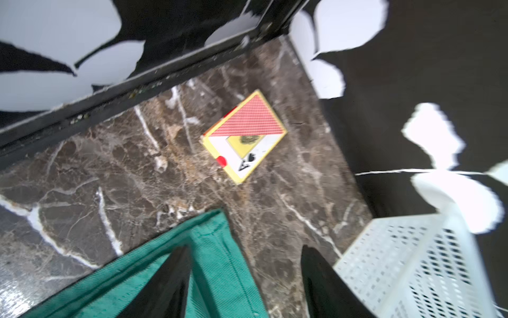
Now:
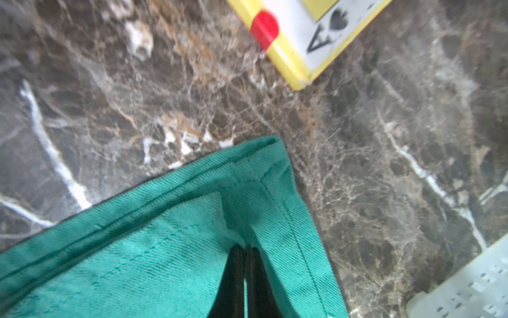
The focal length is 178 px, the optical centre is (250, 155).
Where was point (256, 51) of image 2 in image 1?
[217, 165]
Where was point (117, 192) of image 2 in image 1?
[137, 244]
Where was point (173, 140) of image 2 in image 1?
[173, 211]
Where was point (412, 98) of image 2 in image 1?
[292, 182]
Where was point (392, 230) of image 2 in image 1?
[291, 253]
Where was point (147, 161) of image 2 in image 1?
[158, 224]
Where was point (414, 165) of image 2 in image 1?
[298, 214]
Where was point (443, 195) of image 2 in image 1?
[315, 230]
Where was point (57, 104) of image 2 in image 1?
[113, 197]
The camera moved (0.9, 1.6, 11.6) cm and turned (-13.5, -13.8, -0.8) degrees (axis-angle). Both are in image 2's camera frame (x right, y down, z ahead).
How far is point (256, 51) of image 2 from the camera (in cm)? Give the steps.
In image 1: (217, 165)
Lens distortion: small, but non-square pixels can throw off triangulation
Estimated depth ≈ 10.2 cm
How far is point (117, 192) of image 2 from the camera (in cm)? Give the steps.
In image 1: (137, 244)
Lens distortion: small, but non-square pixels can throw off triangulation
Estimated depth ≈ 9.8 cm
